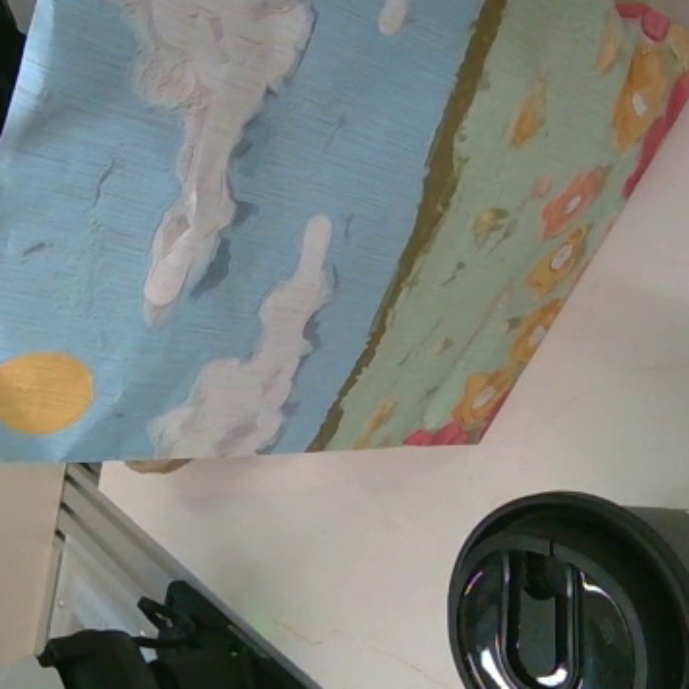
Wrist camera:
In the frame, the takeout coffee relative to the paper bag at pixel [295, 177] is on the right.
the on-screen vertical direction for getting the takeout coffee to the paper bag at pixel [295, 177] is up
